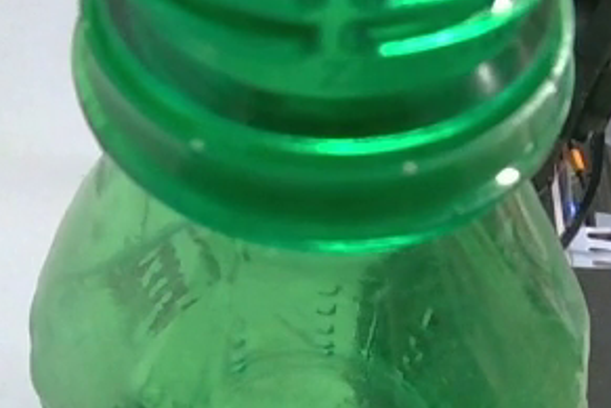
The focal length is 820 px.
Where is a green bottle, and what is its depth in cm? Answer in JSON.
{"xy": [311, 333], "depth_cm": 7.6}
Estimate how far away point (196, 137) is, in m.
0.065
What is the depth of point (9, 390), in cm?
39.8
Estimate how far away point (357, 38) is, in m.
0.057
